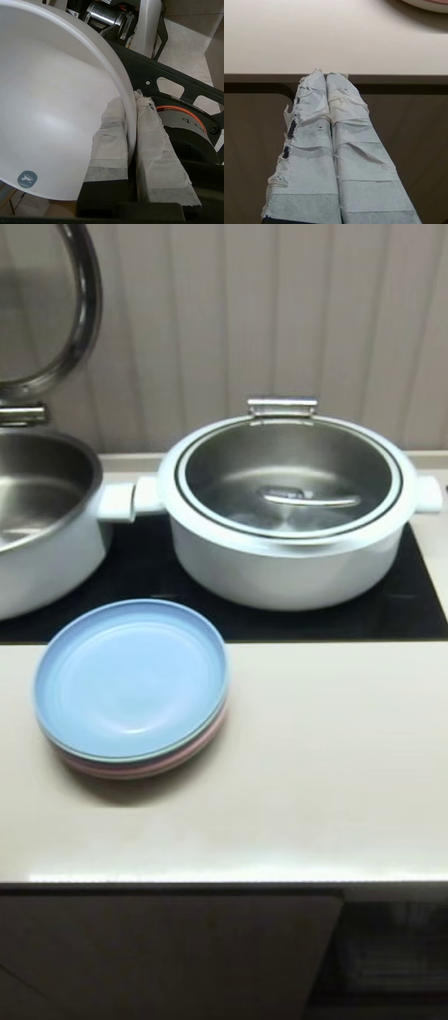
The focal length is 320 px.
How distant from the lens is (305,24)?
343mm

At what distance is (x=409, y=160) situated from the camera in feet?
1.642

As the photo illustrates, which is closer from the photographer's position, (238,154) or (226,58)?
(226,58)

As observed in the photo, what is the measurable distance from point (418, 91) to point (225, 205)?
20.37 inches

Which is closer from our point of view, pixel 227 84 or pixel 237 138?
pixel 227 84

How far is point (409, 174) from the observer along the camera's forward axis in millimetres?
559

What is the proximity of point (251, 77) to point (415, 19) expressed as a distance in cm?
19.3

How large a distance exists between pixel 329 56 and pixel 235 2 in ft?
0.441

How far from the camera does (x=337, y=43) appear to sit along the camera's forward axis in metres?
0.332

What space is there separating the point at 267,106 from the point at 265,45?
0.220ft

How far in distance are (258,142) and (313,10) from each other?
188mm

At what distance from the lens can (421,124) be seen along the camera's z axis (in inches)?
15.75

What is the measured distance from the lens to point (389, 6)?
0.370 metres

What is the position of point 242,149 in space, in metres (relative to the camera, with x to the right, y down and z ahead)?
(-0.133, 0.053, 0.437)

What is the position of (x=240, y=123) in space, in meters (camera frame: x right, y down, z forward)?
(-0.117, 0.014, 0.375)

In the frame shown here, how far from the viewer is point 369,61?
1.058 ft

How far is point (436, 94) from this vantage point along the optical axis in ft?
1.126

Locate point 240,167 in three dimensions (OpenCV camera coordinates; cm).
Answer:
(-15.3, 8.8, 49.3)

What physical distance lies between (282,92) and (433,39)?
0.170 metres

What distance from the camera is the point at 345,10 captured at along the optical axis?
36.0cm
